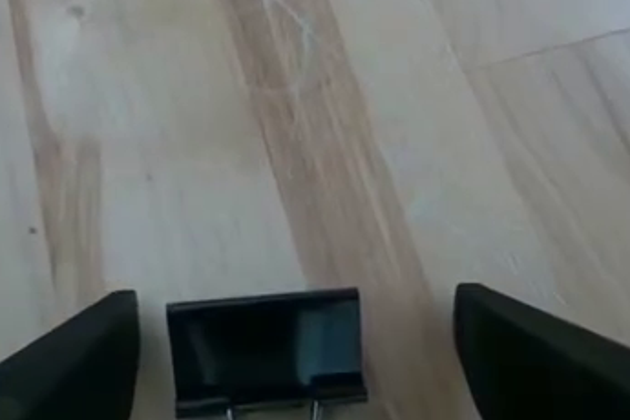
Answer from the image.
the black binder clip at x=265, y=349 sideways distance from gripper:
5mm left.
gripper-frame vertical shift to the black binder clip at x=265, y=349:
5mm down.
depth at the black binder clip at x=265, y=349:
105mm.
